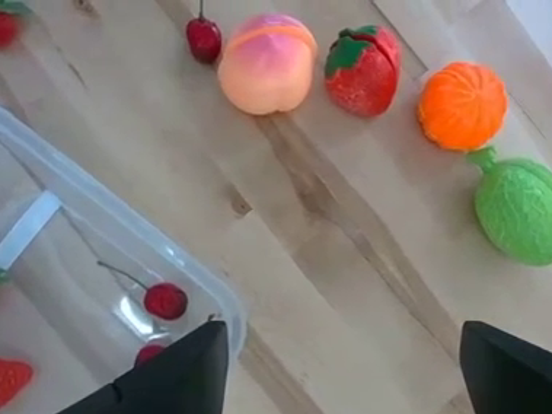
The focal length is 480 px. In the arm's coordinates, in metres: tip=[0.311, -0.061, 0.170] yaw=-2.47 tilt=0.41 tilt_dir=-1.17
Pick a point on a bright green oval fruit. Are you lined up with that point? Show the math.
Bright green oval fruit: at (526, 213)
Spot straight below the gripper: (296, 302)
Gap right in the picture ≈ 0.131 m
Gap up in the picture ≈ 0.052 m
Picture right, in the arm's axes = (cos(yaw), sin(yaw)) = (cos(-2.47), sin(-2.47)) = (-0.783, -0.622)
Picture up, in the arm's axes = (-sin(yaw), cos(yaw)) = (0.622, -0.783)
Move = gap right × picture right + gap up × picture up = 0.131 × (-0.783, -0.622) + 0.052 × (0.622, -0.783) = (-0.070, -0.122) m
Goal = tip + move = (0.311, -0.061) + (-0.070, -0.122) = (0.241, -0.183) m
Length of the move = √((-0.070)² + (-0.122)²) = 0.141 m
Lined up (within 0.02 m)? 0.141 ≥ 0.02, so no
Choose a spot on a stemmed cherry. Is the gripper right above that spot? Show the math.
Stemmed cherry: at (165, 301)
Spot straight below the gripper: (296, 302)
Gap right in the picture ≈ -0.074 m
Gap up in the picture ≈ 0.002 m
Picture right, in the arm's axes = (cos(yaw), sin(yaw)) = (cos(-2.47), sin(-2.47)) = (-0.783, -0.622)
Picture up, in the arm's axes = (-sin(yaw), cos(yaw)) = (0.622, -0.783)
Move = gap right × picture right + gap up × picture up = -0.074 × (-0.783, -0.622) + 0.002 × (0.622, -0.783) = (0.059, 0.044) m
Goal = tip + move = (0.311, -0.061) + (0.059, 0.044) = (0.370, -0.017) m
Length of the move = √(0.059² + 0.044²) = 0.074 m
Lined up (within 0.02 m)? 0.074 ≥ 0.02, so no
